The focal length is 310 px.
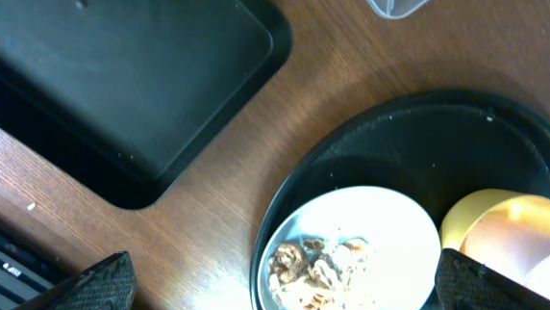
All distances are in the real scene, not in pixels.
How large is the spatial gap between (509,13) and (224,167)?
29.3 cm

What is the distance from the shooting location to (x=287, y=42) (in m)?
0.237

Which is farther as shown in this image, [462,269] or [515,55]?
[515,55]

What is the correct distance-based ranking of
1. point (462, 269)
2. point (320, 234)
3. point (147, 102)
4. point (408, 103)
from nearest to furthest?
point (462, 269)
point (147, 102)
point (408, 103)
point (320, 234)

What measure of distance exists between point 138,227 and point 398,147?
252 millimetres

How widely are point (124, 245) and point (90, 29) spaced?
0.607 ft

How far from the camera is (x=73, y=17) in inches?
9.30

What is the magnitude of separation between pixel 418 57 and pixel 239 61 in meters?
0.159

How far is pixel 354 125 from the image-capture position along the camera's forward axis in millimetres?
279

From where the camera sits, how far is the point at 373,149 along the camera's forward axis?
11.42 inches

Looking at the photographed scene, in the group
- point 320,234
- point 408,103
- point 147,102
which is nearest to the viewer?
point 147,102

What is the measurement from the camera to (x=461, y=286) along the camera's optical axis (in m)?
0.080

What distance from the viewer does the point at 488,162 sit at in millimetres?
307

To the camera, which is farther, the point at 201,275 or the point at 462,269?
the point at 201,275

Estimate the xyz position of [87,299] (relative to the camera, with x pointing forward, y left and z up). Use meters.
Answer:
(0.075, 0.044, -0.034)

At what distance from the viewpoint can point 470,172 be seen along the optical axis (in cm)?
30.8

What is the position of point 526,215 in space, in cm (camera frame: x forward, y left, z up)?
(28.9, -24.4, -5.8)

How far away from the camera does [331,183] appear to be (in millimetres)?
294

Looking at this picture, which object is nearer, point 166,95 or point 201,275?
point 166,95

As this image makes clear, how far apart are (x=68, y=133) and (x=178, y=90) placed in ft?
0.305

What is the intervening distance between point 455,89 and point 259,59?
18.1 centimetres

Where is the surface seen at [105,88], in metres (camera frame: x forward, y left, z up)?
(0.251, 0.134, 0.053)

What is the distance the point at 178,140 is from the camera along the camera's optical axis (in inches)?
10.53
